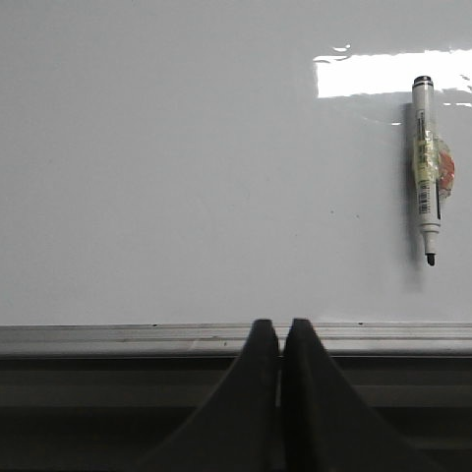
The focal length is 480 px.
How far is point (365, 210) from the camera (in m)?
0.344
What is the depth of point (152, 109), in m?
0.362
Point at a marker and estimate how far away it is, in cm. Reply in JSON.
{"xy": [424, 138], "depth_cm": 33.2}
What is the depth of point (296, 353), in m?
0.095
